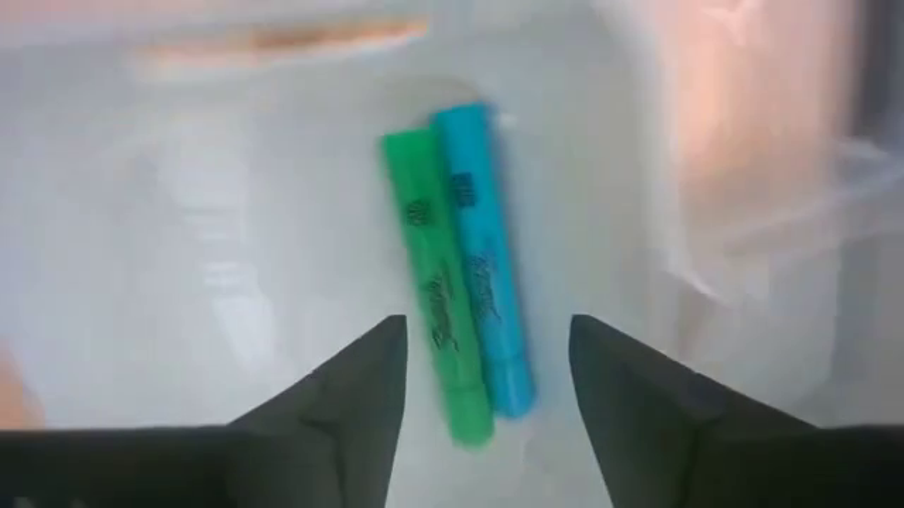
In this image, the depth of the green marker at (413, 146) is roughly 15 centimeters.
In the wrist view, the vertical jog that puts the tool tip in line with the green marker is 4 centimeters up.
